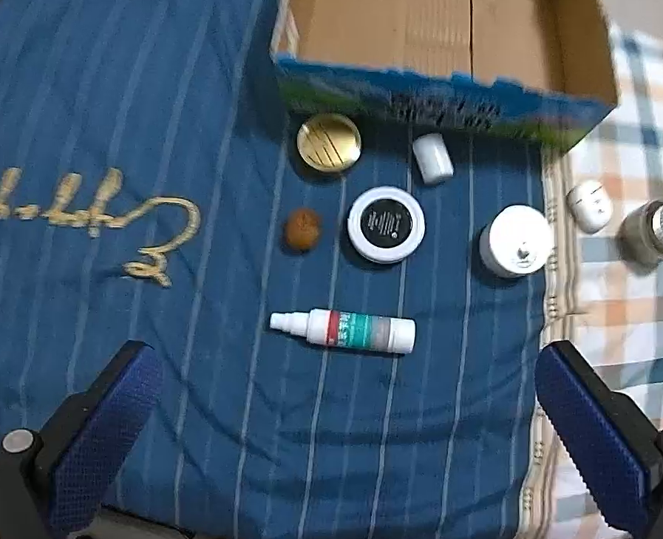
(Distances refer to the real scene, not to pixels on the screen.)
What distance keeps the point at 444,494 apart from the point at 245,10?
544 millimetres

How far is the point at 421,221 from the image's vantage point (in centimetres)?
39.5

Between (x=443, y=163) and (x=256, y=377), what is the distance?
0.258 m

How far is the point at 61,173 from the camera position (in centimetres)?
41.7

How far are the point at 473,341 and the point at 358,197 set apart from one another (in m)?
0.171

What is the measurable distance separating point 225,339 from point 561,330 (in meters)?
0.314

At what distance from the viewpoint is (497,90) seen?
0.326m

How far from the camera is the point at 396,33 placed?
1.442 ft

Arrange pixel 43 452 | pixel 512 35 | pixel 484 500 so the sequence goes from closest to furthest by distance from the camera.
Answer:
pixel 43 452 → pixel 484 500 → pixel 512 35

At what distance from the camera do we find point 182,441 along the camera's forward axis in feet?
1.248

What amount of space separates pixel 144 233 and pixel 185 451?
209 millimetres

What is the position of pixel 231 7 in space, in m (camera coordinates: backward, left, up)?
(-0.447, 0.119, 0.296)

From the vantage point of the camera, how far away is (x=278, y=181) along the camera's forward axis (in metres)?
0.419

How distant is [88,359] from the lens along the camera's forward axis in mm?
390

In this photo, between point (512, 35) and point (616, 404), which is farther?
point (512, 35)

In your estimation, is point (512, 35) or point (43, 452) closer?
point (43, 452)

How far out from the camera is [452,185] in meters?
0.416

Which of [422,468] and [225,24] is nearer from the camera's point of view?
[422,468]

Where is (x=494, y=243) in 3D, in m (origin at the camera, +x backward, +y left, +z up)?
(-0.379, -0.142, 0.020)

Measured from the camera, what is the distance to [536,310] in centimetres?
39.6

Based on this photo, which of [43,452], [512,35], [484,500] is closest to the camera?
[43,452]

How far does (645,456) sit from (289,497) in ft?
1.197

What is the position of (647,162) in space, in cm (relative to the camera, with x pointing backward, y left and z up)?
(-41.6, -36.4, 11.1)
